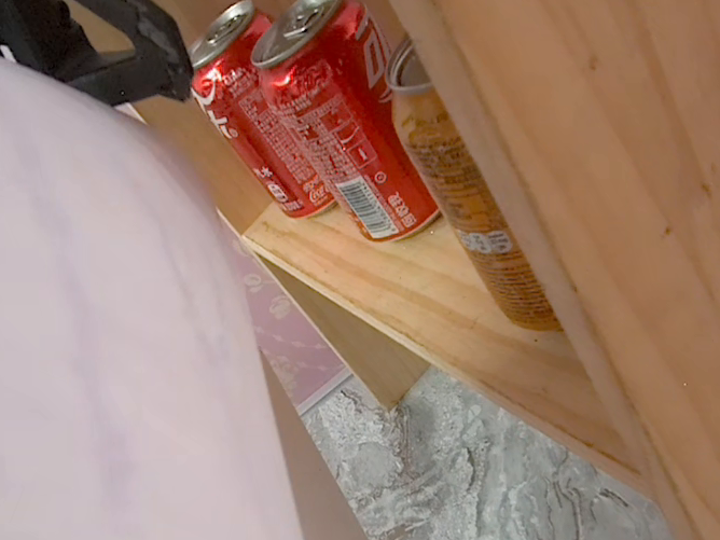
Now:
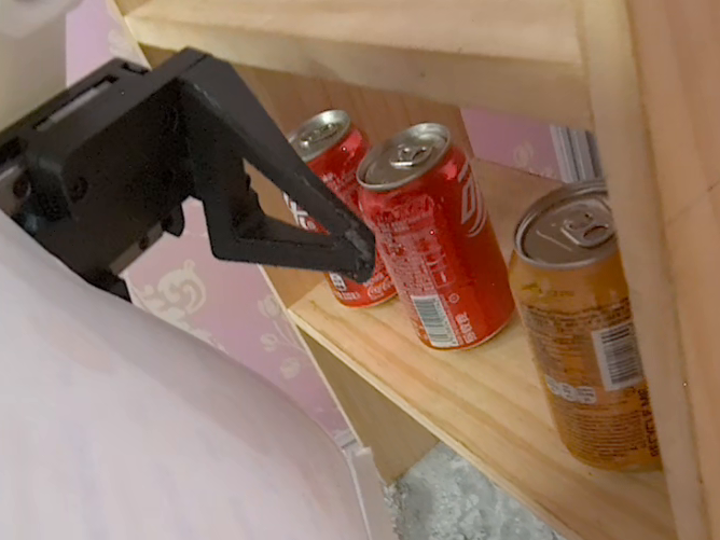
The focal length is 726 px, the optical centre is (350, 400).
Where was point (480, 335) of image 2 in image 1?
[420, 217]
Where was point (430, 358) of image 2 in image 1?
[375, 253]
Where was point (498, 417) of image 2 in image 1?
[443, 300]
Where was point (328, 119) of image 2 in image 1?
[235, 12]
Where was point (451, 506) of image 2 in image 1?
[452, 420]
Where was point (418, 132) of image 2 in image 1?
out of view
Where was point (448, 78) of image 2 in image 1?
out of view
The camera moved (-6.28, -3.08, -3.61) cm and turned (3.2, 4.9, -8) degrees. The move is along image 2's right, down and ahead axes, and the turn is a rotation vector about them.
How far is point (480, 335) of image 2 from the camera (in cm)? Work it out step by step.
Same point in image 1: (420, 217)
Lens distortion: small, but non-square pixels can throw off triangulation
Depth: about 43.2 cm
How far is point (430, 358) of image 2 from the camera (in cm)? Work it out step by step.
Same point in image 1: (375, 253)
Lens distortion: small, but non-square pixels can throw off triangulation
Depth: about 45.9 cm
